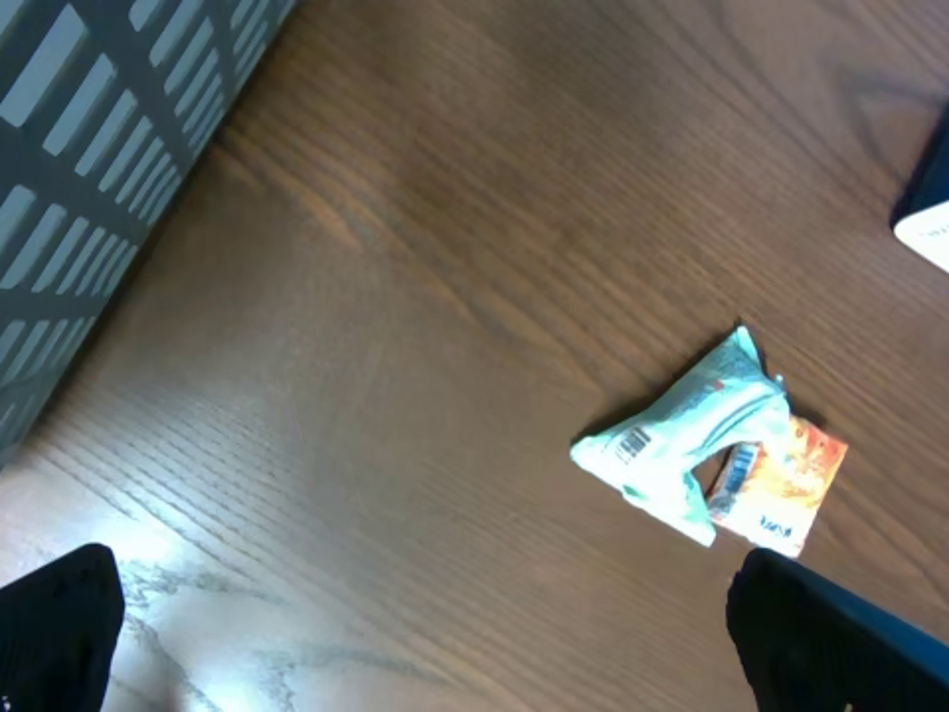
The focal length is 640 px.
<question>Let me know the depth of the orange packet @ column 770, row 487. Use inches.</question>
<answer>roughly 14.0 in</answer>
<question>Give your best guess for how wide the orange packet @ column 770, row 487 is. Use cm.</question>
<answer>roughly 5.7 cm</answer>
